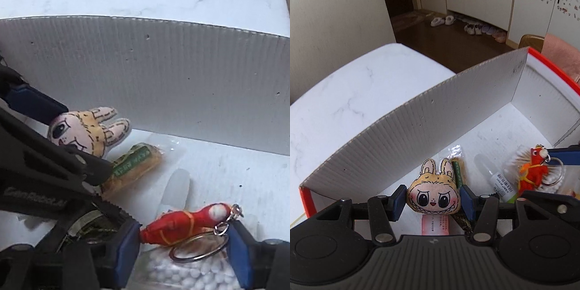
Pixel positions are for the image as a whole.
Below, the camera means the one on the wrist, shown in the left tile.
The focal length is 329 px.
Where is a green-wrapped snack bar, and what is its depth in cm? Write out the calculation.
Position in the image: (136, 170)
Opposite edges: (119, 156), (137, 180)
Size in pixels = √((137 − 119)² + (180 − 156)²) = 30 px
True size ≈ 2.1 cm
Depth = focal length × true size ÷ size in pixels = 329 × 2.1 ÷ 30 = 23.0 cm
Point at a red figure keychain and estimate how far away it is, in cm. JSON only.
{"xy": [187, 225], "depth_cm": 13.6}
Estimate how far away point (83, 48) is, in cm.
21.0
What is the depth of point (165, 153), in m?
0.25
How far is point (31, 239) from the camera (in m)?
0.21
